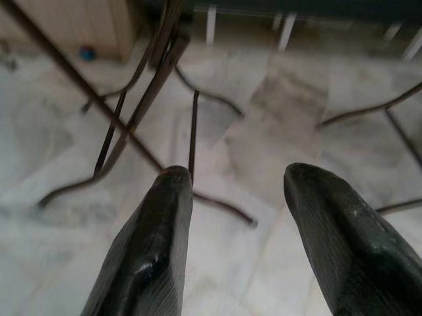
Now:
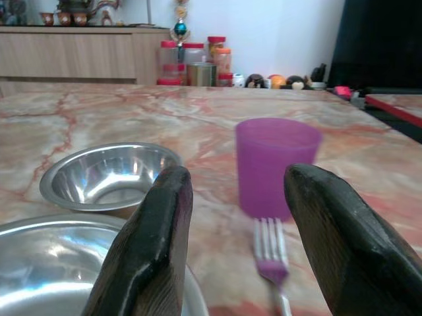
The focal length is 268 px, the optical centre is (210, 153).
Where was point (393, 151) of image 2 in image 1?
out of view
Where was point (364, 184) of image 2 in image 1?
out of view
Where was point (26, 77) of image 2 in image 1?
out of view
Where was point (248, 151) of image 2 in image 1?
out of view
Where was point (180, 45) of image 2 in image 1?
out of view
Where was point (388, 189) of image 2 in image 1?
out of view
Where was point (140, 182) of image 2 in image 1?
out of view
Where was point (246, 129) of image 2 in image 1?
out of view
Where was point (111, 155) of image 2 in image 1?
out of view
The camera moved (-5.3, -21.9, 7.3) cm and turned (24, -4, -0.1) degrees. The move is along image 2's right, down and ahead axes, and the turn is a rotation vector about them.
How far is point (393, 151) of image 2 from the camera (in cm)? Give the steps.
Same point in image 1: out of view, so can't triangulate
Depth ≈ 40.8 cm
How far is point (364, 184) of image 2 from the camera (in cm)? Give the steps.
Same point in image 1: out of view, so can't triangulate
Depth ≈ 31.3 cm
